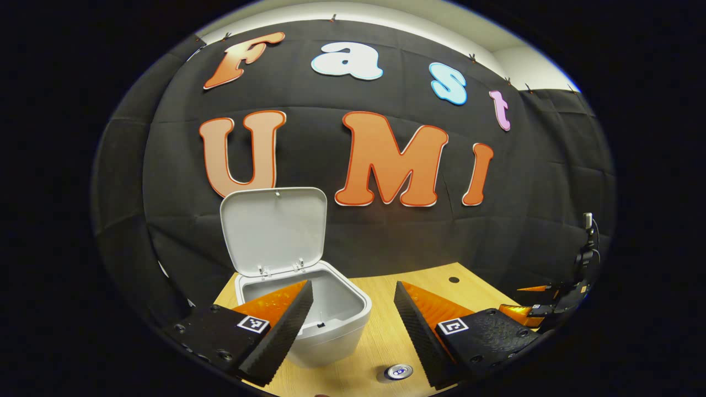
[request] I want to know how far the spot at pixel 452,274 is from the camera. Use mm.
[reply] approx. 770 mm
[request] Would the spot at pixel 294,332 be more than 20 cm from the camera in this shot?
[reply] nope
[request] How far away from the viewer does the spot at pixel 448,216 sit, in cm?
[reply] approx. 67.3 cm
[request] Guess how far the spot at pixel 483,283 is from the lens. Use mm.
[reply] approx. 643 mm
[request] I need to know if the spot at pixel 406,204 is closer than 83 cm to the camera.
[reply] yep
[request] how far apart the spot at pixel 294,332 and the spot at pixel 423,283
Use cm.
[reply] approx. 80.1 cm
